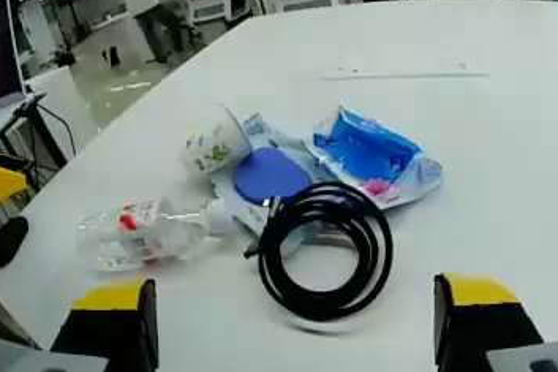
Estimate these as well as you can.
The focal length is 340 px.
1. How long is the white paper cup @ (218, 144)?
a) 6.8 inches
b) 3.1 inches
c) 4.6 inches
b) 3.1 inches
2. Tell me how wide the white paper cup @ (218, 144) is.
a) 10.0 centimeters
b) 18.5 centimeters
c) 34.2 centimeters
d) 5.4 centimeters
d) 5.4 centimeters
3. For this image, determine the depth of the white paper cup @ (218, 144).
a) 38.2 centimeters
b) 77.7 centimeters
a) 38.2 centimeters
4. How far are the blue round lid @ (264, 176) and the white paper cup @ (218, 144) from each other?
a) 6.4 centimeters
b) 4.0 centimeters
a) 6.4 centimeters
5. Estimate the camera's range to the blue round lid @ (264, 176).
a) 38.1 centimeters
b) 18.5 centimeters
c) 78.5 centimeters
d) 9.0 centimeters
a) 38.1 centimeters
